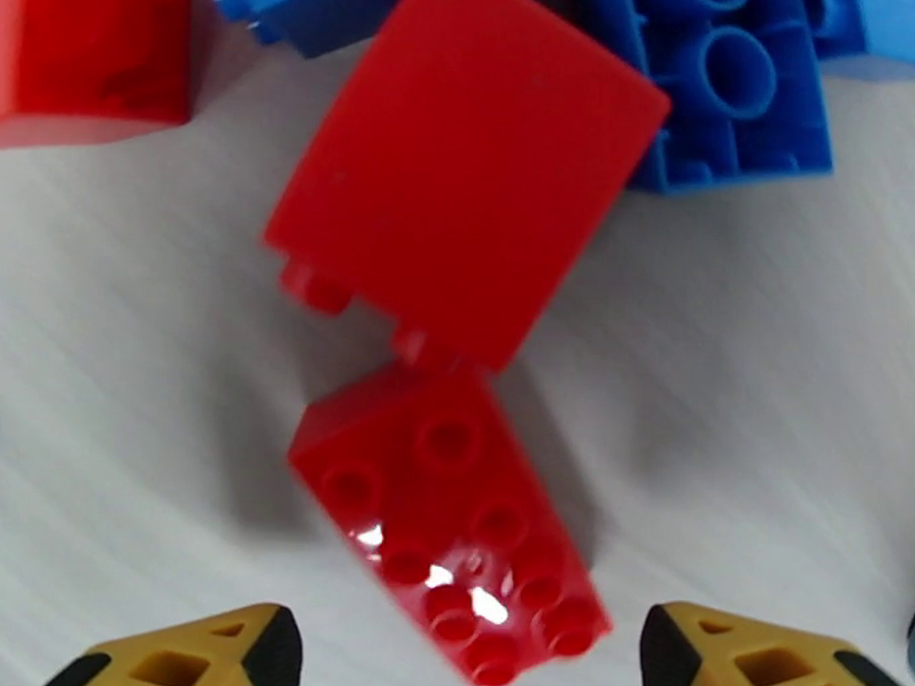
To get the studded red brick at column 449, row 539 to the red slope brick at column 462, row 164, which way does it have to go in the frame: down or up?

Up

is a 4 centimeters opening between the fingers wide enough for the studded red brick at column 449, row 539? Return a boolean.

True

If someone dragged the red slope brick at column 462, row 164 to the studded red brick at column 449, row 539, would that drag bring the object closer to the camera or farther from it?

Farther

